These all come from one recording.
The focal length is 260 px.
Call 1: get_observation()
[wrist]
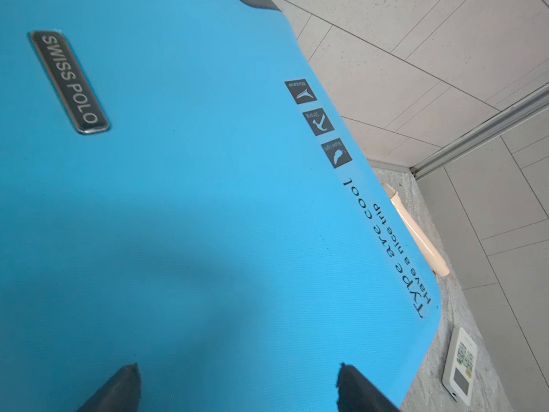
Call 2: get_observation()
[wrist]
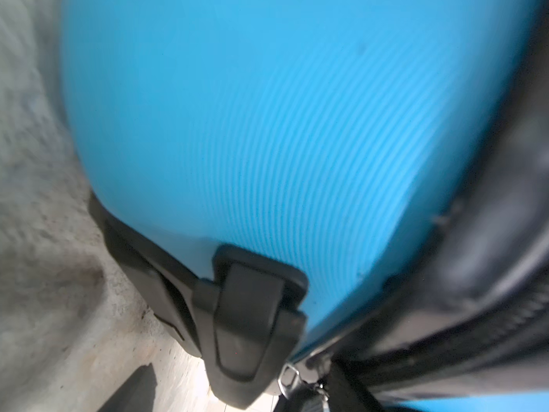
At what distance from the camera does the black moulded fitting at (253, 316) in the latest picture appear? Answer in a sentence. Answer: The camera is 6.2 centimeters from the black moulded fitting at (253, 316) in the latest picture.
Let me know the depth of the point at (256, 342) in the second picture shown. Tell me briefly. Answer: Close to 6.3 centimeters.
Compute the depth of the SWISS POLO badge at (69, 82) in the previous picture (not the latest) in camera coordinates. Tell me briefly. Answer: 12.4 centimeters or so.
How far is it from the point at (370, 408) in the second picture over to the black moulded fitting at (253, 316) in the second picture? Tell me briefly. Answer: Roughly 4.1 centimeters.
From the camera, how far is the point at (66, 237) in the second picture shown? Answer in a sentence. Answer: The point at (66, 237) in the second picture shown sits about 7.6 centimeters away.
